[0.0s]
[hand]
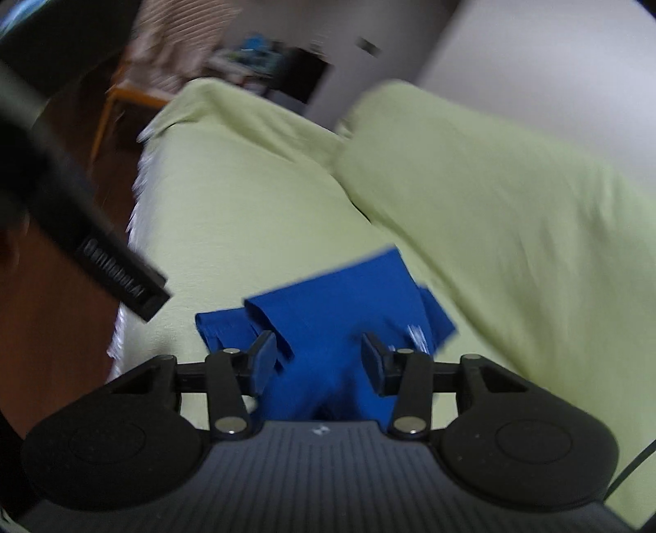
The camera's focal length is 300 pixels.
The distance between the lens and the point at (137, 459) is 4 cm.
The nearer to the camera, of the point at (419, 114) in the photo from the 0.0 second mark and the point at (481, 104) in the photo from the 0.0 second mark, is the point at (419, 114) in the photo from the 0.0 second mark.
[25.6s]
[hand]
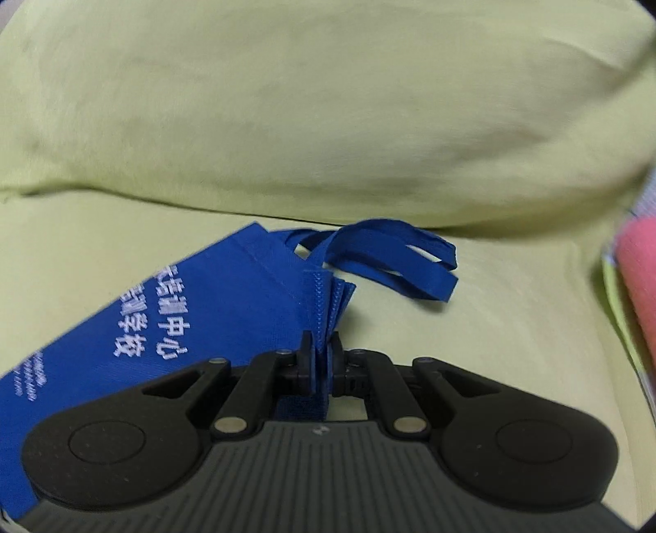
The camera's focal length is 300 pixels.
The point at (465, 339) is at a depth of 21 cm.
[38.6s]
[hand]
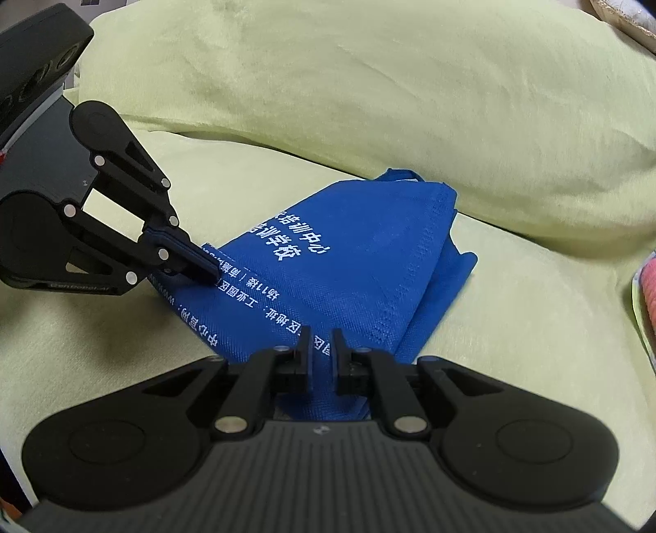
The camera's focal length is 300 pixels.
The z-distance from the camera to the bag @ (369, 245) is 22 cm.
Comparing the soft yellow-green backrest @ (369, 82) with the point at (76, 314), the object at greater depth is the soft yellow-green backrest @ (369, 82).
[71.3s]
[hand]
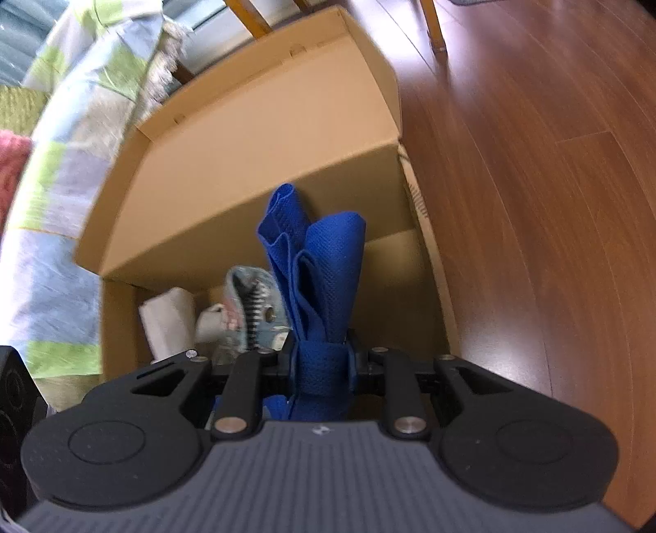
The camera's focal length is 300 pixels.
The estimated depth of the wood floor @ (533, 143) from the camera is 42 cm.
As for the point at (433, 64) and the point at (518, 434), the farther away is the point at (433, 64).
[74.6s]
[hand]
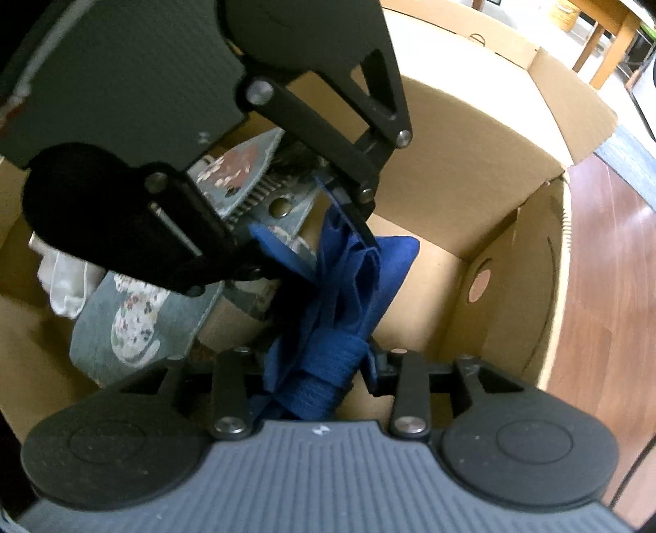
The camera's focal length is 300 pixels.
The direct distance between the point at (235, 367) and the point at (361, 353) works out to 5 cm.
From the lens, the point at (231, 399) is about 7 cm away.
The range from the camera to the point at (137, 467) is 4 cm.
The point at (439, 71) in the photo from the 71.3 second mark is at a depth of 54 cm.
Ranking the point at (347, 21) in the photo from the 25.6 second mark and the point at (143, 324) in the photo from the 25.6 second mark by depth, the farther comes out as the point at (347, 21) in the photo from the 25.6 second mark.
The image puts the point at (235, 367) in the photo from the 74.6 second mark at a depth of 8 cm.
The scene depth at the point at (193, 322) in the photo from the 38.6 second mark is 19 cm.
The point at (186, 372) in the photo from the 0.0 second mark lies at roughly 8 cm from the camera.
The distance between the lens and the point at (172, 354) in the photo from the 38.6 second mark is 18 cm.
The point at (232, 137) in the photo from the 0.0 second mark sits 89 cm from the camera.
